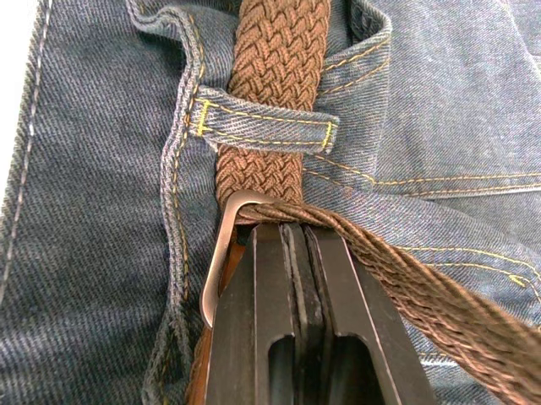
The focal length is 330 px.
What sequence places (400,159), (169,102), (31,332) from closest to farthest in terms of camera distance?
(31,332)
(169,102)
(400,159)

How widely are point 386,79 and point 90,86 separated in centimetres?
9.3

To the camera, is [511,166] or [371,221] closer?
[371,221]

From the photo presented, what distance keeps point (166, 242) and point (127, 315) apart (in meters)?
0.020

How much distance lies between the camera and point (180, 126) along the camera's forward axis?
9.0cm

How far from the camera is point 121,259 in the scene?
84 mm

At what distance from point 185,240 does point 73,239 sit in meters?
0.027

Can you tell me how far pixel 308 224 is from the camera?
86 mm

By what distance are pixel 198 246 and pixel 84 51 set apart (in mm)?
61

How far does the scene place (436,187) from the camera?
5.22 inches

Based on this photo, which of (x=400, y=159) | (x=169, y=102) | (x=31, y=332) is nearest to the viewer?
(x=31, y=332)

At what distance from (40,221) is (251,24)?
7.7 cm

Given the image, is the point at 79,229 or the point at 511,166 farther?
the point at 511,166

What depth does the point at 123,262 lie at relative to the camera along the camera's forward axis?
0.085m

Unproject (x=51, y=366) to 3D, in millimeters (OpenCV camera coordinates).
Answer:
(-48, 37, 73)

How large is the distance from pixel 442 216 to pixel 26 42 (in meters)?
0.139

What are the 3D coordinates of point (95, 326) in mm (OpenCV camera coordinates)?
(-41, 30, 79)

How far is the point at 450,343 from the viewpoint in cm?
8.0

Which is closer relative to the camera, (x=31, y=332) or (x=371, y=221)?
(x=31, y=332)

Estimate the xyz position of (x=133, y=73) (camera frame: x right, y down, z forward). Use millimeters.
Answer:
(-38, -36, 94)

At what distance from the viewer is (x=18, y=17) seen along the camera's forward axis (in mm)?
85

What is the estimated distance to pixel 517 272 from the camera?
0.126 m

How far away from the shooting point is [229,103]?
92 mm
